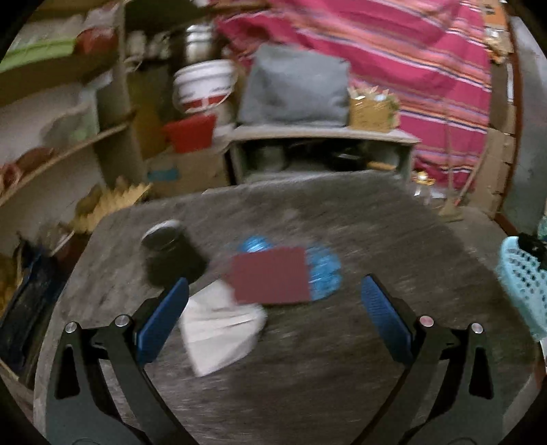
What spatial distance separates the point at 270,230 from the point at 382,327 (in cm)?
26.7

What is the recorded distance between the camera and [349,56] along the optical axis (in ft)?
2.632

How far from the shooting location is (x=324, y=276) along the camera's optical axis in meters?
0.224

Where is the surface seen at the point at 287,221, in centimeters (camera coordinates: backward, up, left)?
(-35.0, -0.5, -2.2)

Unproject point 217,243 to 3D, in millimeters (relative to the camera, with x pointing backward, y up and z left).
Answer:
(-318, -39, 86)

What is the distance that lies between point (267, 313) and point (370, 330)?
0.372 feet

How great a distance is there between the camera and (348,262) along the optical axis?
0.865 ft

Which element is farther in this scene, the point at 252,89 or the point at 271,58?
the point at 252,89

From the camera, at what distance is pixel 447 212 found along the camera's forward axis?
105.9cm

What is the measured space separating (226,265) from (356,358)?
0.661 ft

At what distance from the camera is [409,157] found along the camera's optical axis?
71.2 centimetres

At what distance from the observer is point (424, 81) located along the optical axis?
797mm

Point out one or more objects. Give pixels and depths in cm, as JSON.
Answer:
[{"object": "blue crinkly wrapper", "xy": [323, 274], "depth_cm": 22.5}, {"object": "grey table", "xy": [342, 359], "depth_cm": 15.7}, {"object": "dark red card", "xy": [272, 277], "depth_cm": 21.3}, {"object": "black jar", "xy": [168, 253], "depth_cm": 21.6}, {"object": "white crumpled paper", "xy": [221, 332], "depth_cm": 18.0}]

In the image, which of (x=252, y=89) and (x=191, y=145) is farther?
(x=252, y=89)

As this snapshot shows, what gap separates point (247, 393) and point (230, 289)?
0.362 feet

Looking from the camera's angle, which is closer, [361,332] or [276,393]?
[276,393]

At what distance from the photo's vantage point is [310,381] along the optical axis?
145 mm

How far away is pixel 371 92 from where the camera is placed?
0.668 m
